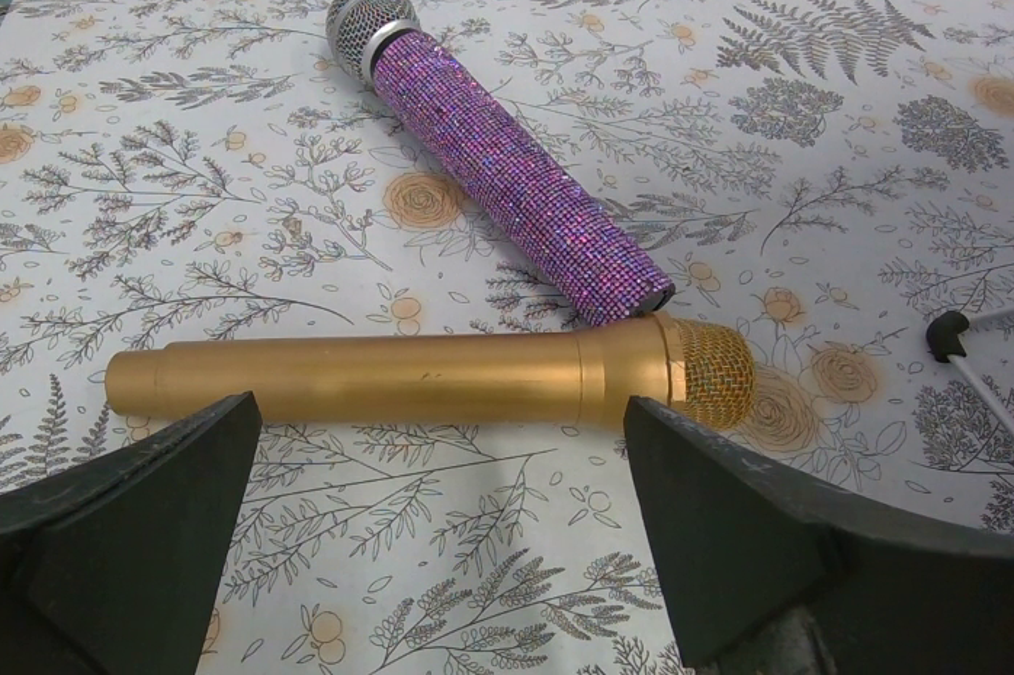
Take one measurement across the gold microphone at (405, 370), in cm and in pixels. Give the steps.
True span ≈ 23.0 cm
Edge pixels: (106, 370), (753, 370)
Span in the image = 753 - 106 = 647 px
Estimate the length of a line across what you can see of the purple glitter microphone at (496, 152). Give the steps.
True span ≈ 3.7 cm
Edge pixels: (462, 185), (522, 128)
Span in the image = √((522 - 462)² + (185 - 128)²) = 83 px
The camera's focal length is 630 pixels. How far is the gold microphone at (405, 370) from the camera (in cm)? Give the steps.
Distance from the camera = focal length · true span / span in the image = 630 · 23.0 / 647 = 22.4 cm
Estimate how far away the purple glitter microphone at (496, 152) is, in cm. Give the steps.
Distance from the camera = focal length · true span / span in the image = 630 · 3.7 / 83 = 28.1 cm
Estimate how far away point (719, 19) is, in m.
0.404
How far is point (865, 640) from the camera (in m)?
0.064
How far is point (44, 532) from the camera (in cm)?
7.1
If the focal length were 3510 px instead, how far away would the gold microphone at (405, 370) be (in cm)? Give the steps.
Distance from the camera = focal length · true span / span in the image = 3510 · 23.0 / 647 = 124.8 cm
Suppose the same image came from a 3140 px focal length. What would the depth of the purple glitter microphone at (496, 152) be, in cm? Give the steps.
Distance from the camera = focal length · true span / span in the image = 3140 · 3.7 / 83 = 140.0 cm
